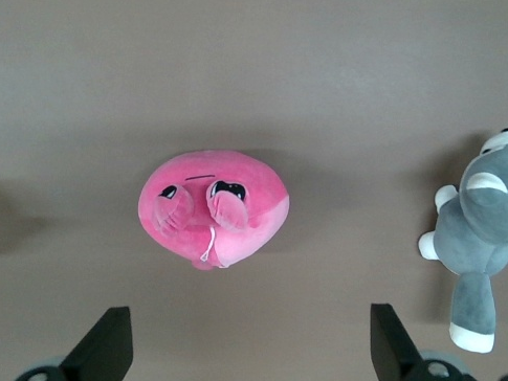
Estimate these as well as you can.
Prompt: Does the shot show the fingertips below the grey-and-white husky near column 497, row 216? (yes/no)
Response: Yes.

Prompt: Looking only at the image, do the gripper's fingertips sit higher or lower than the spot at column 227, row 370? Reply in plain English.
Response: In the image, the gripper's fingertips appear higher than the spot at column 227, row 370.

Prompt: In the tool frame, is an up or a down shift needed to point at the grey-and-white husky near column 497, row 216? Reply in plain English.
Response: To aim directly at the grey-and-white husky near column 497, row 216, the end effector must shift, in its own frame, down.

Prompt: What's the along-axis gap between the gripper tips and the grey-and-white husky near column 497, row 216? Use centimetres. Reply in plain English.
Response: In the gripper's forward direction, the gap from the tips to the grey-and-white husky near column 497, row 216 measures 27.5 cm.

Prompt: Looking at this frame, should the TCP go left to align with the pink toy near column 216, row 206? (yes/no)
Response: Yes.

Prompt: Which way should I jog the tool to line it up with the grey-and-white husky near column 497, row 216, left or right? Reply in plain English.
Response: In the photo, the grey-and-white husky near column 497, row 216 is found to the right of the gripper.

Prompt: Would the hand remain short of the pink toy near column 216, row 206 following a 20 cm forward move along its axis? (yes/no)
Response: Yes.

